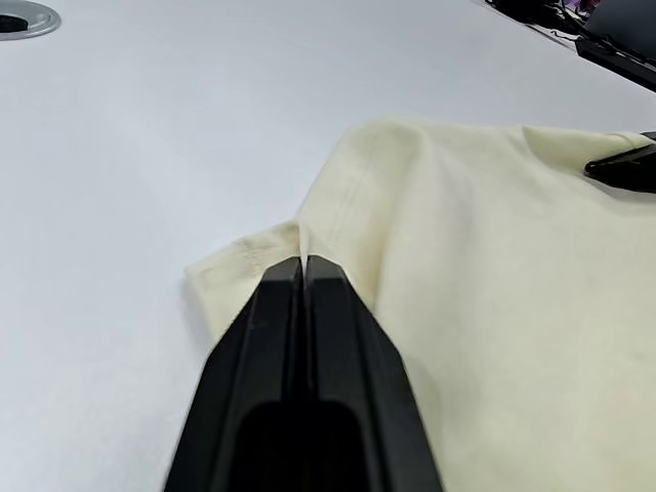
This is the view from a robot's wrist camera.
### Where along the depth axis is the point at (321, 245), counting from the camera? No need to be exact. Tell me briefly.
Looking through the camera, the point at (321, 245) is about 12 centimetres away.

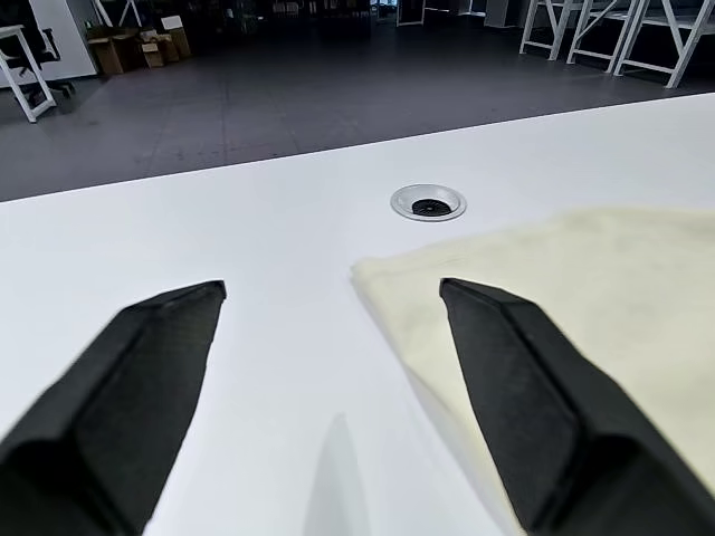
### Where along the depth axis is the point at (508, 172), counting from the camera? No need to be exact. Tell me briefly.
Looking through the camera, the point at (508, 172) is about 34 centimetres away.

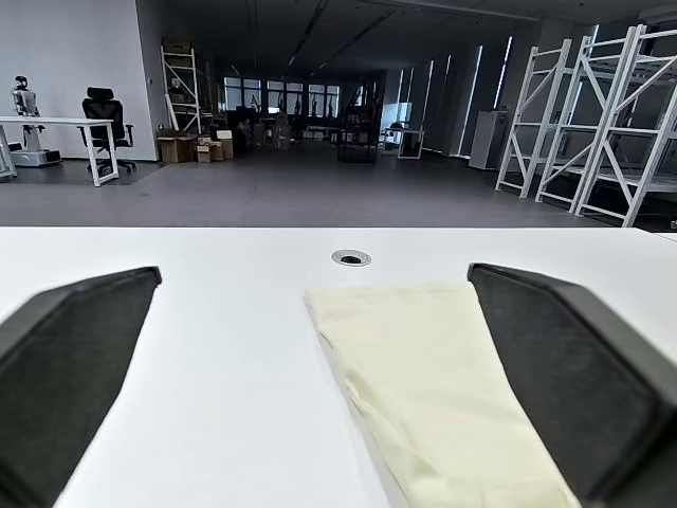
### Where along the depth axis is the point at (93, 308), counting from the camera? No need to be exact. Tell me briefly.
Looking through the camera, the point at (93, 308) is about 7 centimetres away.

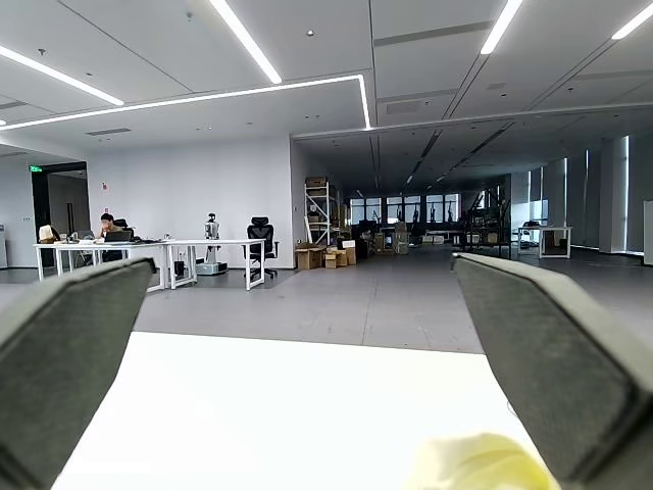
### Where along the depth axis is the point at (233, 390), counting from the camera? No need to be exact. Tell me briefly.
Looking through the camera, the point at (233, 390) is about 39 centimetres away.

